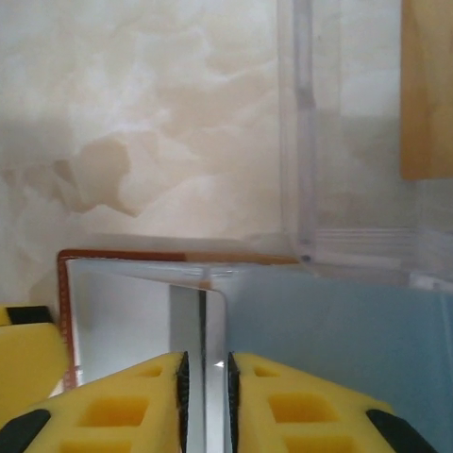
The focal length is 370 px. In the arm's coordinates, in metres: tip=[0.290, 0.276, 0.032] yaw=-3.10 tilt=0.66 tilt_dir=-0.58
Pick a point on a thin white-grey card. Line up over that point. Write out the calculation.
Thin white-grey card: pixel (189, 312)
Spot straight below the gripper: (233, 352)
Offset right in the image ≈ -0.016 m
Offset up in the image ≈ 0.009 m
Image right, in the arm's axes = (cos(yaw), sin(yaw)) = (cos(-3.10), sin(-3.10)) = (-0.999, -0.042)
Image up, in the arm's axes = (-sin(yaw), cos(yaw)) = (0.042, -0.999)
Move = offset right × image right + offset up × image up = -0.016 × (-0.999, -0.042) + 0.009 × (0.042, -0.999) = (0.016, -0.008) m
Target = tip + move = (0.290, 0.276) + (0.016, -0.008) = (0.306, 0.268) m
Length of the move = √(0.016² + (-0.008)²) = 0.018 m
Lined up to begin with (within 0.02 m)? 0.018 < 0.02, so yes
